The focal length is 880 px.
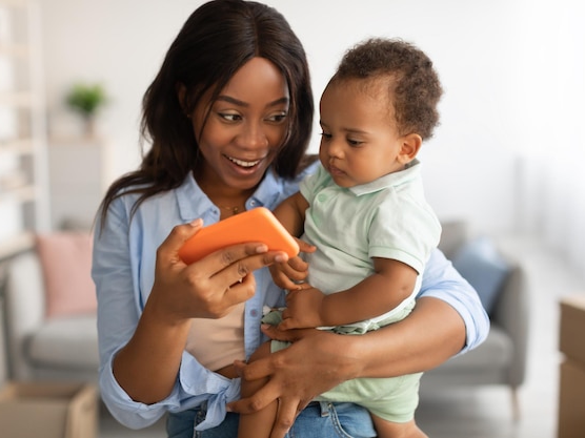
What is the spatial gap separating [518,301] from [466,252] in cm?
37

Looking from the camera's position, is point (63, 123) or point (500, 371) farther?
point (63, 123)

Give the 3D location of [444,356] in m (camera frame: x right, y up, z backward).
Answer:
(0.24, -0.22, -1.42)

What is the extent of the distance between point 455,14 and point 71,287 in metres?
5.75

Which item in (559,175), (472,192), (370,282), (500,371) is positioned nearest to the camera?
(370,282)

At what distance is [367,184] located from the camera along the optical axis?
1440 mm

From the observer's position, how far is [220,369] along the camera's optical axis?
1494 millimetres

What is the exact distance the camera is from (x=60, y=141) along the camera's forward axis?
27.1 feet

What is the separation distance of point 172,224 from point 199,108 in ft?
0.68

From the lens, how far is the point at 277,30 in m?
1.50

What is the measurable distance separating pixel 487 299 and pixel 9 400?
2071mm

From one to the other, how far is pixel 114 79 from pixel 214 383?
25.3 feet

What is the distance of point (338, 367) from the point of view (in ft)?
4.29

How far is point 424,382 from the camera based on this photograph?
389 cm

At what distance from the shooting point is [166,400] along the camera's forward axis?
1.43m

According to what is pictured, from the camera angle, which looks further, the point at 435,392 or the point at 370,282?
the point at 435,392

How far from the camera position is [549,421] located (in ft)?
13.3

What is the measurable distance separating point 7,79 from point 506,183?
16.3 ft

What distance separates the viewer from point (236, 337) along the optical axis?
4.92ft

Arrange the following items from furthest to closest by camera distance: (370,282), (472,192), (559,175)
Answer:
(472,192) > (559,175) > (370,282)

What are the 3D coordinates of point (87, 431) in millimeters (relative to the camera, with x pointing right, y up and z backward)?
(-790, -820, -3404)

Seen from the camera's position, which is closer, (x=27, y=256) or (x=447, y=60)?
(x=27, y=256)

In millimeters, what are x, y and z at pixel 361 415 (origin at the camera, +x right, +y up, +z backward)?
(113, -323, -1452)
